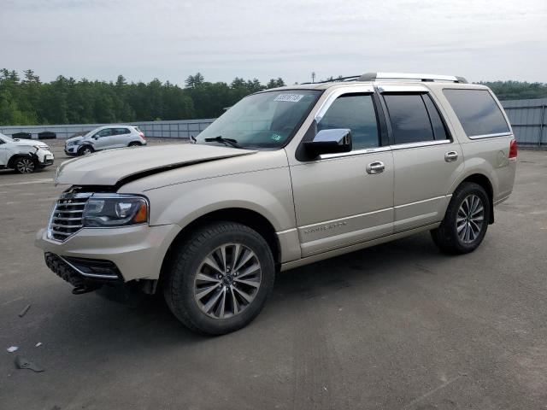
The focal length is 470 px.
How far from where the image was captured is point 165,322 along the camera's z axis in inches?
149

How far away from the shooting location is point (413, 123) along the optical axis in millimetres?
4637

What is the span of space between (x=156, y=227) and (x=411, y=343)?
6.39 ft

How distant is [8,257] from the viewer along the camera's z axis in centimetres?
566

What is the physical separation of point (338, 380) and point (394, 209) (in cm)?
197

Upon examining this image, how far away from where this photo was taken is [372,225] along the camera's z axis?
13.9 feet

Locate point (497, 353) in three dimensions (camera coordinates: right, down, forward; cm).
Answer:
(151, 100, 314)

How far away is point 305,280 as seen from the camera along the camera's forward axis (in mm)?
4672

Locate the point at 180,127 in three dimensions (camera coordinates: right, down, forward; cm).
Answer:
(-891, -743, 4475)

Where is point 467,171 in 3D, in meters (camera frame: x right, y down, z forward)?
(2.07, -0.36, 4.97)

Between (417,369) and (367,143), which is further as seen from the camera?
(367,143)

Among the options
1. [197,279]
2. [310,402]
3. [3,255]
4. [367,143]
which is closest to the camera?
[310,402]

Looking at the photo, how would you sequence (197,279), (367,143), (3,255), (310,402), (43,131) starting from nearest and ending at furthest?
1. (310,402)
2. (197,279)
3. (367,143)
4. (3,255)
5. (43,131)

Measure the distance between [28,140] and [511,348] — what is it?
671 inches

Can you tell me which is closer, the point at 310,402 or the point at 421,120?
the point at 310,402

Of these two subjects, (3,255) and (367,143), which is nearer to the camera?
(367,143)

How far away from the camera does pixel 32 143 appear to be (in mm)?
16078

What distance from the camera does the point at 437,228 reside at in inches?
198

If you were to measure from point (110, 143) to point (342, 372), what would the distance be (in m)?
22.9

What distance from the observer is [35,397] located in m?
2.79

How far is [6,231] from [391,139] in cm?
588

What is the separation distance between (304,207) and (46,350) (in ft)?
7.20

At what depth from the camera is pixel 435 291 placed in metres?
4.25
